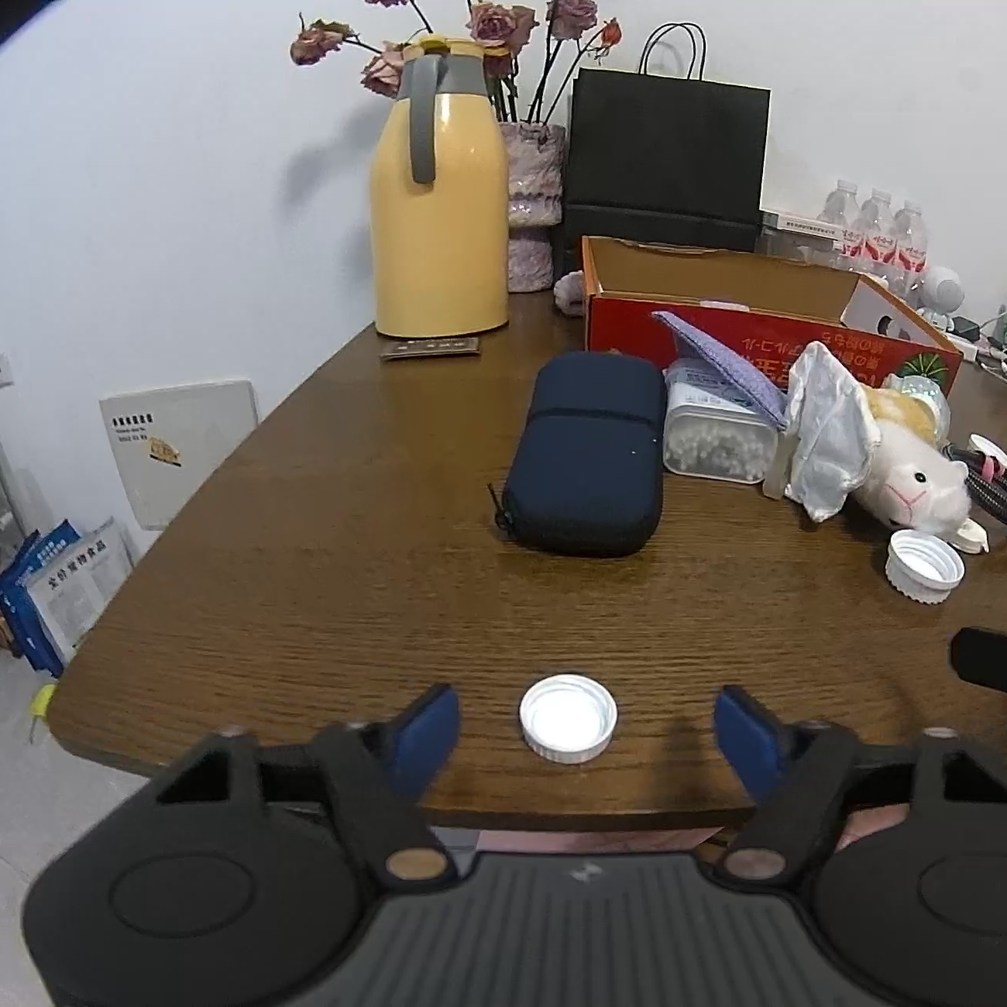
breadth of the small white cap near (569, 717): 3.0 centimetres
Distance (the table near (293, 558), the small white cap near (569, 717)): 15.3 centimetres
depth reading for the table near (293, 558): 23.9 centimetres
